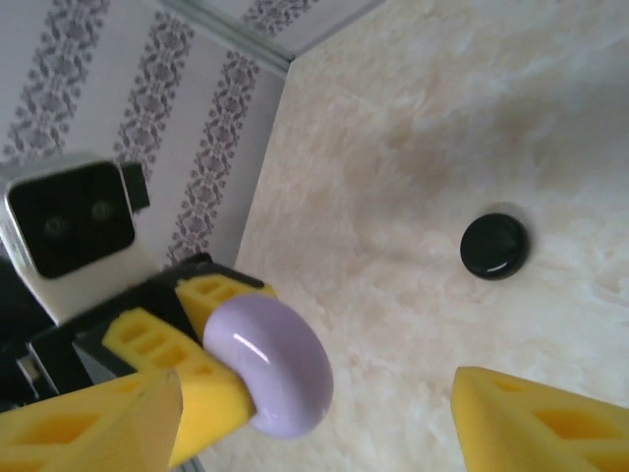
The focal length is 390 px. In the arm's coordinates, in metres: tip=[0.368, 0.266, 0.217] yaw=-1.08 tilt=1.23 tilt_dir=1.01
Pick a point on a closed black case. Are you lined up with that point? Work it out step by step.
Closed black case: at (493, 245)
Spot straight below the gripper: right of the image
Gap right in the image ~ -0.040 m
Gap up in the image ~ 0.112 m
Image right, in the arm's axes = (cos(yaw), sin(yaw)) = (cos(-1.08), sin(-1.08)) = (0.471, -0.882)
Image up, in the arm's axes = (-sin(yaw), cos(yaw)) = (0.882, 0.471)
Move = gap right * image right + gap up * image up = -0.040 * (0.471, -0.882) + 0.112 * (0.882, 0.471) = (0.080, 0.088) m
Goal = tip + move = (0.368, 0.266) + (0.080, 0.088) = (0.448, 0.354) m
Distance to move = sqrt(0.080**2 + 0.088**2) = 0.119 m
Lined up (within 0.02 m)? 0.119 >= 0.02, so no
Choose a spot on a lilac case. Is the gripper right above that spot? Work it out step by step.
Lilac case: at (270, 367)
Spot straight below the gripper: right of the image
Gap right in the image ~ -0.019 m
Gap up in the image ~ 0.008 m
Image right, in the arm's axes = (cos(yaw), sin(yaw)) = (cos(-1.08), sin(-1.08)) = (0.471, -0.882)
Image up, in the arm's axes = (-sin(yaw), cos(yaw)) = (0.882, 0.471)
Move = gap right * image right + gap up * image up = -0.019 * (0.471, -0.882) + 0.008 * (0.882, 0.471) = (-0.002, 0.021) m
Goal = tip + move = (0.368, 0.266) + (-0.002, 0.021) = (0.366, 0.287) m
Distance to move = sqrt((-0.002)**2 + 0.021**2) = 0.021 m
Lined up (within 0.02 m)? 0.021 >= 0.02, so no
